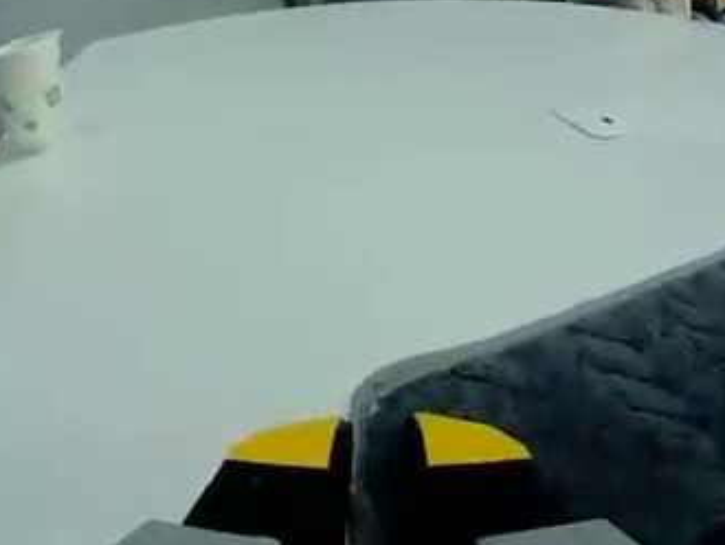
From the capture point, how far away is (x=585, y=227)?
204mm

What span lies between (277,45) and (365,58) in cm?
13.1

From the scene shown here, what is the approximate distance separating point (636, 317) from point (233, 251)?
16.7cm

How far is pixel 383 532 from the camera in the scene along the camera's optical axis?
9.7 centimetres

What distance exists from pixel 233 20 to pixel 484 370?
0.707m

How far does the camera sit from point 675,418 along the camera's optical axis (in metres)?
0.119

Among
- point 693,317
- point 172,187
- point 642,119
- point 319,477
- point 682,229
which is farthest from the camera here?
point 642,119

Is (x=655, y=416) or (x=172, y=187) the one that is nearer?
(x=655, y=416)

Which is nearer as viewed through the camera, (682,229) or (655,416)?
(655,416)

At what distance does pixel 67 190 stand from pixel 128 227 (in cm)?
7.8

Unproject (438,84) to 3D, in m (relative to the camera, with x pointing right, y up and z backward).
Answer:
(0.063, 0.156, -0.362)

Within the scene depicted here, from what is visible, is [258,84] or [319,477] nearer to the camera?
[319,477]

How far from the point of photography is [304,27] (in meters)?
0.573

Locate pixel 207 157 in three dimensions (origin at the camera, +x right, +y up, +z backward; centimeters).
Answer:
(-9.6, 6.9, -26.9)

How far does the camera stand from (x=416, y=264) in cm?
18.9

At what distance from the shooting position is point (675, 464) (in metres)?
0.105

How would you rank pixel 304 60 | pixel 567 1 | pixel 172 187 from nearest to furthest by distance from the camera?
pixel 172 187 < pixel 304 60 < pixel 567 1

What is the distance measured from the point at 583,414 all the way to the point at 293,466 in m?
0.087

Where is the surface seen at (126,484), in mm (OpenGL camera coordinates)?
(-69, -65, -115)

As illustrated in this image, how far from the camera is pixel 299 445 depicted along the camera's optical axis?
9.9cm

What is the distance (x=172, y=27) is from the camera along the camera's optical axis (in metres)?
0.656

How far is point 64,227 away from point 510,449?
234mm

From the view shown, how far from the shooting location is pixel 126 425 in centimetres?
13.0
